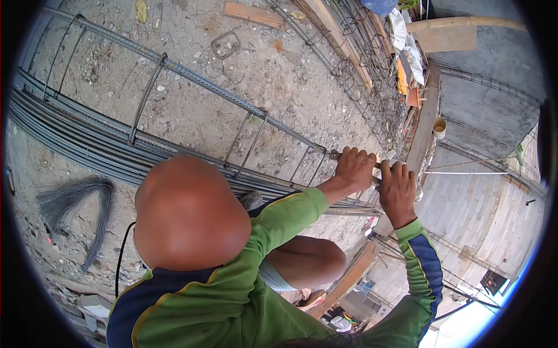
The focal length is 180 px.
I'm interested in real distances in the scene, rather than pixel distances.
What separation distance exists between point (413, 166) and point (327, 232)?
1605mm

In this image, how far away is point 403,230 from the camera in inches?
10.43

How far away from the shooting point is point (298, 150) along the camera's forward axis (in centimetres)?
81.8

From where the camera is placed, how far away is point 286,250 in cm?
42.3

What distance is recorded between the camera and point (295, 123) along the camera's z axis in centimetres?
76.3

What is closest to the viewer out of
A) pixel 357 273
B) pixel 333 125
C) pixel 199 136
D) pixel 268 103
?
pixel 199 136

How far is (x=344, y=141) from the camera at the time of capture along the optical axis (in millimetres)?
1037

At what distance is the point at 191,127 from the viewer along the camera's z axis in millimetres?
491

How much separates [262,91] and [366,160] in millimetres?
428

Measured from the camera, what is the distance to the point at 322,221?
1.102m

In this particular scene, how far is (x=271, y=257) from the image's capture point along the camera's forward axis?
0.411m

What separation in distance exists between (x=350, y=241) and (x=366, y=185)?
174.4cm

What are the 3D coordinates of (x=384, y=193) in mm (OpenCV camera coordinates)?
(235, 107, 340)

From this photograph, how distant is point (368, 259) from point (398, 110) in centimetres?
194.1

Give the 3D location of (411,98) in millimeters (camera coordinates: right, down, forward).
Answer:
(1378, -499, 1434)

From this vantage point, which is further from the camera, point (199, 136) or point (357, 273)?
point (357, 273)

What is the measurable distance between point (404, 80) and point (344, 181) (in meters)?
1.451

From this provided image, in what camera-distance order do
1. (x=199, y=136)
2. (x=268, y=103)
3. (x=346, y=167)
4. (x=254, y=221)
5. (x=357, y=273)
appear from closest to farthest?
(x=254, y=221), (x=346, y=167), (x=199, y=136), (x=268, y=103), (x=357, y=273)

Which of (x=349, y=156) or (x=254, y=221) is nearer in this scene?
(x=254, y=221)

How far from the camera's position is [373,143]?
4.292 feet

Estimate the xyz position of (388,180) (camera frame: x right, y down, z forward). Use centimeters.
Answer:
(24.4, 7.6, 33.9)

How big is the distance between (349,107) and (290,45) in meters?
0.553

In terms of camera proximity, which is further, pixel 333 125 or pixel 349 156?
pixel 333 125
